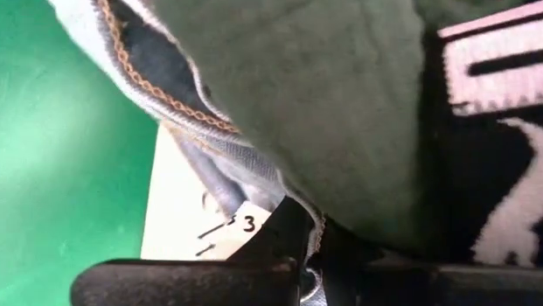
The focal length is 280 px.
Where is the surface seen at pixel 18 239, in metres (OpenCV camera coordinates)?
(-0.111, 0.038, 0.123)

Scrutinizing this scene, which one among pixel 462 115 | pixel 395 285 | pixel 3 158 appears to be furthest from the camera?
pixel 3 158

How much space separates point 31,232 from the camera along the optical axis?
0.411 feet

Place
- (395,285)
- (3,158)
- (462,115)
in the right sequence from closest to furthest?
(395,285) < (462,115) < (3,158)

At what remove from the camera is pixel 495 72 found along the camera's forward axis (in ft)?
0.198

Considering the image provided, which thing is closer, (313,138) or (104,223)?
(313,138)

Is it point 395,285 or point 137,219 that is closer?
point 395,285

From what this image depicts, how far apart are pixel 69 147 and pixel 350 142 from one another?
0.128 metres

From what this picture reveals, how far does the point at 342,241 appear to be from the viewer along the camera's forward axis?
6.9 centimetres

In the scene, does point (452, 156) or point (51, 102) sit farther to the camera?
point (51, 102)

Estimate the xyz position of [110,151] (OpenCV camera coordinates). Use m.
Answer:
(-0.079, -0.001, 0.140)

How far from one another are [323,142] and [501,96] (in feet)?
0.131

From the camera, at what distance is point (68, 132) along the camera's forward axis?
5.13 inches

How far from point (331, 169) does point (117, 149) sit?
0.114 meters

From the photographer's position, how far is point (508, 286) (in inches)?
1.32

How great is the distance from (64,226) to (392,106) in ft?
0.486

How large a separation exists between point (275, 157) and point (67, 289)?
127 millimetres

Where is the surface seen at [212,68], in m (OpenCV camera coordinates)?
(-0.016, -0.023, 0.079)

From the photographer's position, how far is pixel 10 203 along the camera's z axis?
12.1cm

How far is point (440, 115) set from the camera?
67mm

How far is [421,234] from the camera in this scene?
73mm

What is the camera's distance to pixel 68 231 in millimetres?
132
